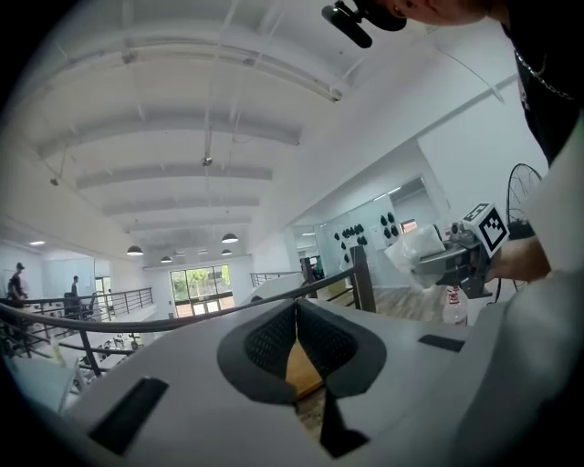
What's the depth of the surface at (x=304, y=167) in this frame?
=> 8.3 feet
what is distance between the surface at (x=296, y=212) and the surface at (x=388, y=136)
=> 6.8 feet
What's the depth of the surface at (x=313, y=160) in this frame?
=> 7.5 feet
